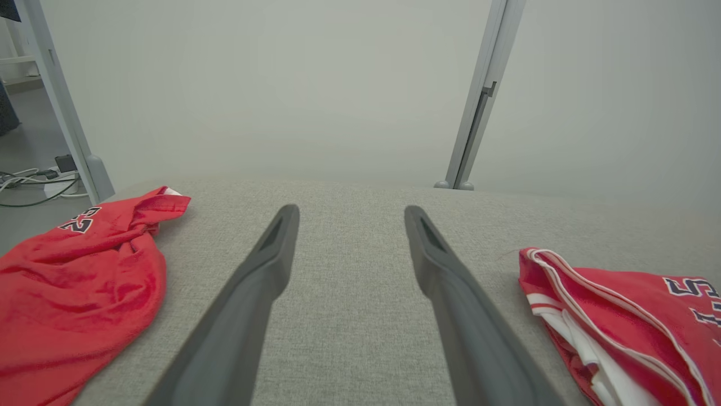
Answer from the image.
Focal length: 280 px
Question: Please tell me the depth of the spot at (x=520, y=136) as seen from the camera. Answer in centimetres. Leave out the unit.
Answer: 69.9

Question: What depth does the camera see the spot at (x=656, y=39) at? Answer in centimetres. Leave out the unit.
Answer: 56.8

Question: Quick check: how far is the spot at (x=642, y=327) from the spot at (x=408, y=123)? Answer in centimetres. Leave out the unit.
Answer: 57.5

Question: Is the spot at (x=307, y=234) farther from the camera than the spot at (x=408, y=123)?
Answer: Nope

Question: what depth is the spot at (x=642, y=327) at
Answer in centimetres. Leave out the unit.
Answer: 19.0

